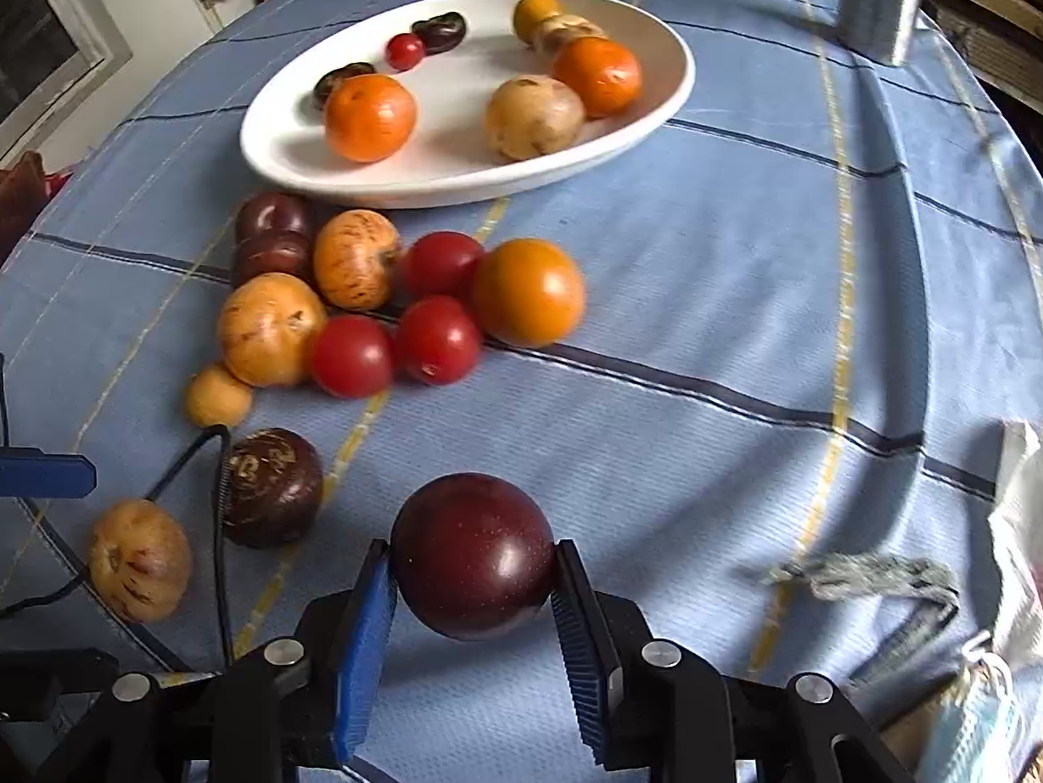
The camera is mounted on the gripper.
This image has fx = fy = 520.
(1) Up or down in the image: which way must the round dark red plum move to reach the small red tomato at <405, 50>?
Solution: up
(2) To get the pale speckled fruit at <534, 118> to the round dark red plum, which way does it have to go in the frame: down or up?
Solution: down
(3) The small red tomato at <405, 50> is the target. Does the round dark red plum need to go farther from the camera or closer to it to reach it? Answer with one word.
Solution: farther
